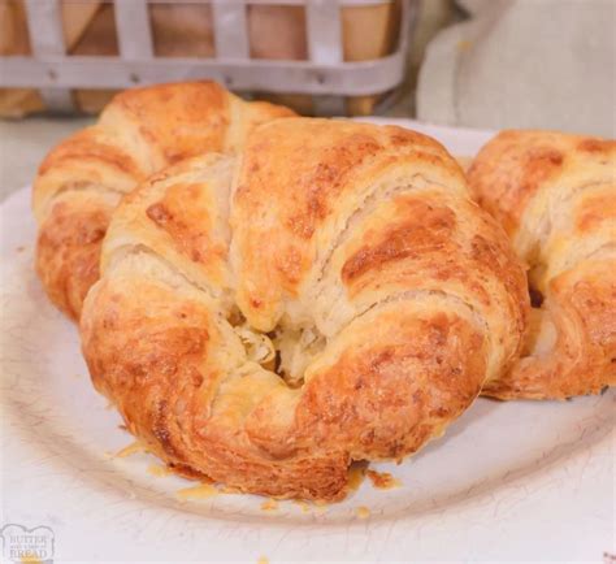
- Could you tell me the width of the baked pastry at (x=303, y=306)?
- 11.7 centimetres
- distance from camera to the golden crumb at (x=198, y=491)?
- 36.7 centimetres
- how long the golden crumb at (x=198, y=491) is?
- 1.1 centimetres
